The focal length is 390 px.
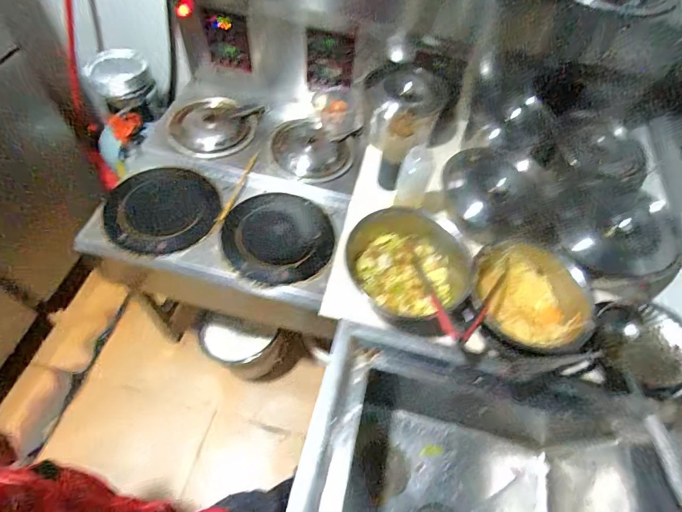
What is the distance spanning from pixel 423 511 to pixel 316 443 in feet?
1.220

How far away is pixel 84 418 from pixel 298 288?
1.157 metres

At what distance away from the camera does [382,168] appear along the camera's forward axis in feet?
3.296

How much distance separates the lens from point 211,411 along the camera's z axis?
4.820 ft

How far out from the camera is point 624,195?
2.977 feet

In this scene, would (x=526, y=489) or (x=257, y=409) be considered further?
(x=257, y=409)

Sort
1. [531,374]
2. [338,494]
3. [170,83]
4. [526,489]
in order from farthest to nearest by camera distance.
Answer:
[170,83]
[526,489]
[531,374]
[338,494]

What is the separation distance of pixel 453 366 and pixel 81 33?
4.864 feet

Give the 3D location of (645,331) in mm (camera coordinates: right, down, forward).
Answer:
(588, 146, 758)

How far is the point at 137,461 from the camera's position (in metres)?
1.415

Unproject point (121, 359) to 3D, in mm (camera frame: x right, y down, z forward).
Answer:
(-856, 405, 1529)

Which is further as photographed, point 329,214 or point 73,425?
point 73,425

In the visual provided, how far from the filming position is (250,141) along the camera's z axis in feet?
3.648

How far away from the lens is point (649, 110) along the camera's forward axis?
1.047m

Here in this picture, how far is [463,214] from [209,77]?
94.0cm

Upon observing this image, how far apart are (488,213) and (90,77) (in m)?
1.337

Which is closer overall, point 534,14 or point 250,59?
point 534,14

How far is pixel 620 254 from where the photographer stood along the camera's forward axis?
32.81 inches

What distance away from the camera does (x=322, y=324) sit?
3.561 feet

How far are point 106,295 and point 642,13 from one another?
82.79 inches

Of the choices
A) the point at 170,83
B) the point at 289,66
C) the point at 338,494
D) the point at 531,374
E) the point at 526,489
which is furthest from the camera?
the point at 170,83

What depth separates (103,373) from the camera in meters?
1.512

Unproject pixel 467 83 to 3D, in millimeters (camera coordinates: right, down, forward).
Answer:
(348, -477, 1081)
